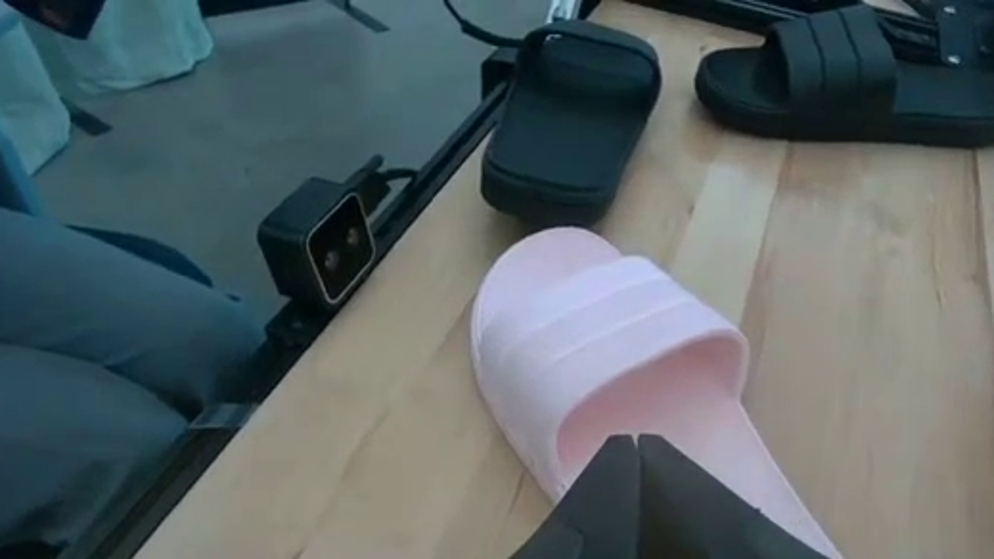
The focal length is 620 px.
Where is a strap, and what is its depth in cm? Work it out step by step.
Position in the image: (830, 46)
Opposite edges: (765, 56), (893, 56)
Apparent size = 893 - 765 = 128 px
Real size ≈ 8.6 cm
Distance from the camera = focal length * real size / apparent size = 620 * 8.6 / 128 = 41.7 cm
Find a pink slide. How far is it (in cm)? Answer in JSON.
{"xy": [609, 357], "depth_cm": 23.7}
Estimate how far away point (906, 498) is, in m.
0.274
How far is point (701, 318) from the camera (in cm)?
25.3
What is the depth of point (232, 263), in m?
1.425
